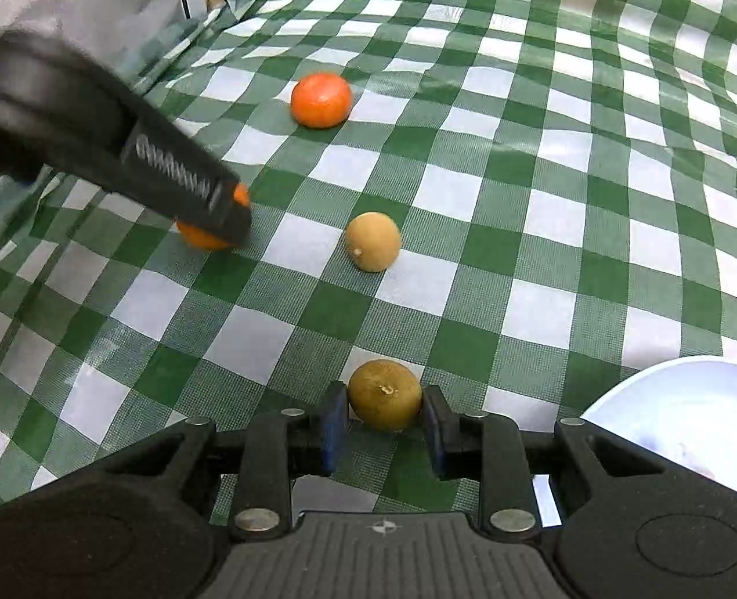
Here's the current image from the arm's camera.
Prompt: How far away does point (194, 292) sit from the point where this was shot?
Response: 20.7 cm.

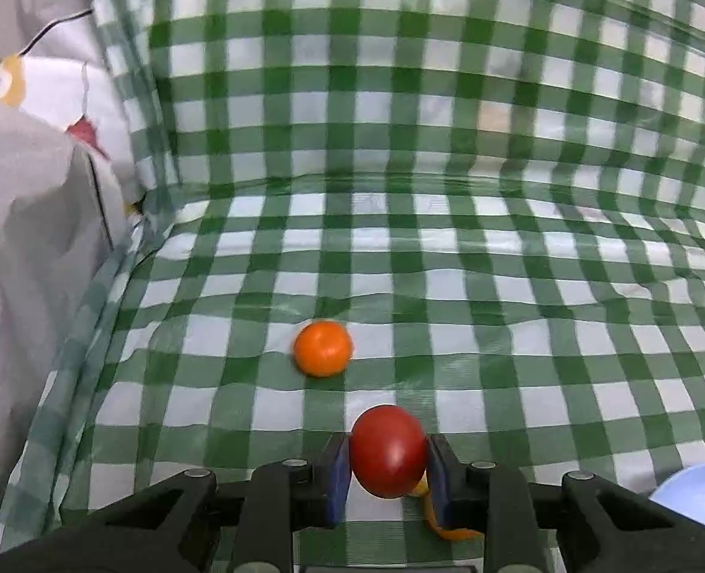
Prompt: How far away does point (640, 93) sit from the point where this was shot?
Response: 39.0 cm.

